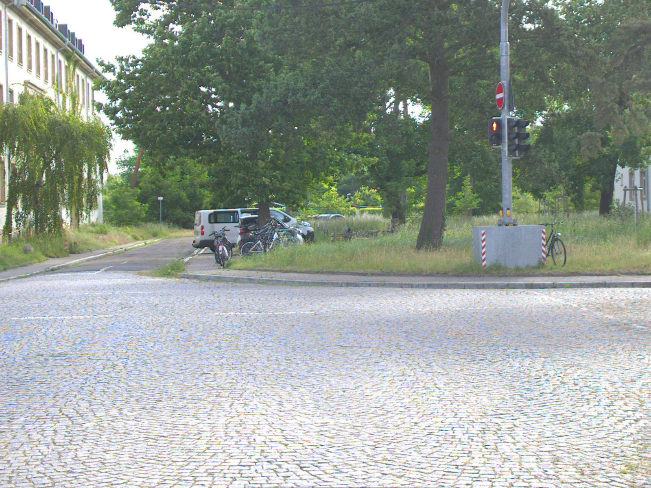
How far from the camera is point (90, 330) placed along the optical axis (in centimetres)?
1839

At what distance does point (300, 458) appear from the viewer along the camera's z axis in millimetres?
8560

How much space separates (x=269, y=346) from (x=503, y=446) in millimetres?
7013

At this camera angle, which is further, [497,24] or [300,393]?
[497,24]

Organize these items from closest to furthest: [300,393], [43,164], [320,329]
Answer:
[300,393] → [320,329] → [43,164]

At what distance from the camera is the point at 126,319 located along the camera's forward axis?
64.8ft

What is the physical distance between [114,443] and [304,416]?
65.1 inches

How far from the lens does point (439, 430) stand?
31.5 ft

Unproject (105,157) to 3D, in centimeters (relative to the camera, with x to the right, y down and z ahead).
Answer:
(-944, -371, 5998)

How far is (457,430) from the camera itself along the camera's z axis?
31.7 feet

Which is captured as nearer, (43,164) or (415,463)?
(415,463)

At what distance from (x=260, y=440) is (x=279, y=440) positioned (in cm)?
13

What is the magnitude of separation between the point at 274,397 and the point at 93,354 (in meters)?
4.44

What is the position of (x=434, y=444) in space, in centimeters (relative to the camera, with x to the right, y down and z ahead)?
(71, 130, 905)

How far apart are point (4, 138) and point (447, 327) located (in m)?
46.8

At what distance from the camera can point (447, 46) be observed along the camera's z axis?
112ft

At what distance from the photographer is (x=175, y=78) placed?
50913mm

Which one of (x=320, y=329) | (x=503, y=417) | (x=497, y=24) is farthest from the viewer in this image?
(x=497, y=24)

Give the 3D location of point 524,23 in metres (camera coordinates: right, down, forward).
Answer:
(4.77, -5.26, 33.40)

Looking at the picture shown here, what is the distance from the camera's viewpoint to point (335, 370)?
1321 cm

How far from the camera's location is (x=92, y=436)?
373 inches

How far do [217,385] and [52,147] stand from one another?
4958cm

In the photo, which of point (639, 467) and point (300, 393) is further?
point (300, 393)
